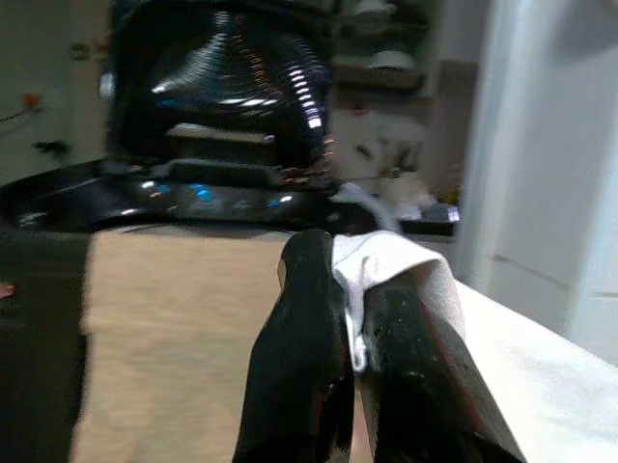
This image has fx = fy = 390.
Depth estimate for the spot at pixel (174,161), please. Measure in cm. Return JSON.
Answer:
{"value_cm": 81.0}
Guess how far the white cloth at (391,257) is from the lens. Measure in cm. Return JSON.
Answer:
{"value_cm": 7.6}
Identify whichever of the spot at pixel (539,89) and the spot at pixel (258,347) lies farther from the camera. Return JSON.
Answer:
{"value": "spot at pixel (539,89)"}
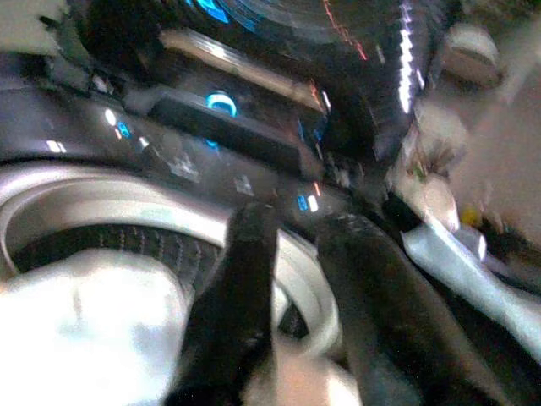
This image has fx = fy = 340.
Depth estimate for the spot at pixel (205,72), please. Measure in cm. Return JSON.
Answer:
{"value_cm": 44.5}
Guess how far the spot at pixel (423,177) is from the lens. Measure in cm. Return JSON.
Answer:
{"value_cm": 115.6}
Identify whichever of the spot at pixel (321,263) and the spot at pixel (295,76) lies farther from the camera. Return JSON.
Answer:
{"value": "spot at pixel (295,76)"}
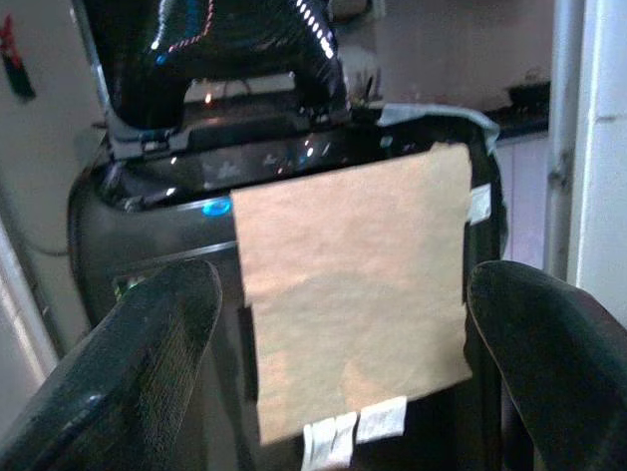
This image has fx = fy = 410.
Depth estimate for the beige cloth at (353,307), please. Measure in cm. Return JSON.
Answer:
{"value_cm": 47.1}
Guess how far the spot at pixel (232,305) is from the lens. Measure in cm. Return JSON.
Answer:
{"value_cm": 42.0}
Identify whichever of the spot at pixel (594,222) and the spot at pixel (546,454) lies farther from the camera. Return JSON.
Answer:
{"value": "spot at pixel (594,222)"}
